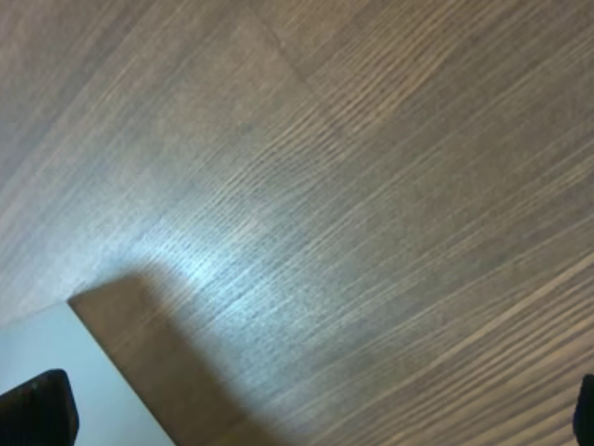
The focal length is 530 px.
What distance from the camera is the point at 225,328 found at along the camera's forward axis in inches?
13.47

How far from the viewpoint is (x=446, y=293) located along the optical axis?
28.2 cm

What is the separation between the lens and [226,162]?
32.1cm

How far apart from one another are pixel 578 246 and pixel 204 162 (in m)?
0.217

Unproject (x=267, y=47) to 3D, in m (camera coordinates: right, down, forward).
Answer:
(-0.016, -0.100, 0.298)

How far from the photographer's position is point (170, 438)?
37.4cm

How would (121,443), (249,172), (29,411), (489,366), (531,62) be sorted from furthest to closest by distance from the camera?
(121,443)
(249,172)
(489,366)
(531,62)
(29,411)

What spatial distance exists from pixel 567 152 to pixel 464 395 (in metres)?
0.143

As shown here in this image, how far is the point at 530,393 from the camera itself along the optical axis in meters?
0.274

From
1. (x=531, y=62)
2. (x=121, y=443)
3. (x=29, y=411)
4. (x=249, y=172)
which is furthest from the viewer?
(x=121, y=443)

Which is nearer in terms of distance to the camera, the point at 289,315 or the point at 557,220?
the point at 557,220

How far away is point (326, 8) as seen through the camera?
0.919ft

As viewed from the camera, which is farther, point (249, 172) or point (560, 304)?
point (249, 172)

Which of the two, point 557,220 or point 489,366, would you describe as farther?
point 489,366

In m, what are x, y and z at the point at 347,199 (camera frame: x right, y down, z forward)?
(0.029, -0.013, 0.295)

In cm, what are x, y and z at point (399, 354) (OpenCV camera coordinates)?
(5.9, 7.5, 29.9)

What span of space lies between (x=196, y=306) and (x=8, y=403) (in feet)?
0.884

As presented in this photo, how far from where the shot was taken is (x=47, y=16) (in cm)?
35.4

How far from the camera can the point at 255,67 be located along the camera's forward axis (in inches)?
11.91

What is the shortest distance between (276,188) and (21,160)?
0.199 metres

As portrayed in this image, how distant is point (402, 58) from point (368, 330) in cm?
15.3

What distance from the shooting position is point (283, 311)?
323mm

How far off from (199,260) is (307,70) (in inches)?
5.43
